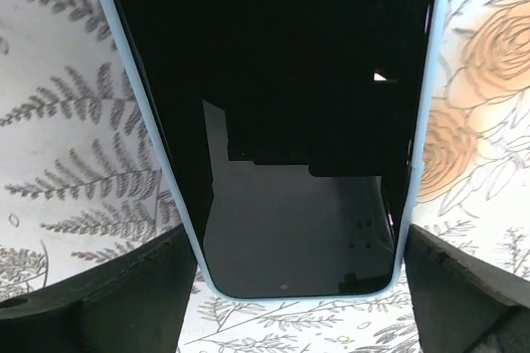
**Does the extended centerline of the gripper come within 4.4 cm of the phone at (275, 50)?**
no

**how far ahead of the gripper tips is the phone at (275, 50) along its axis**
5 mm

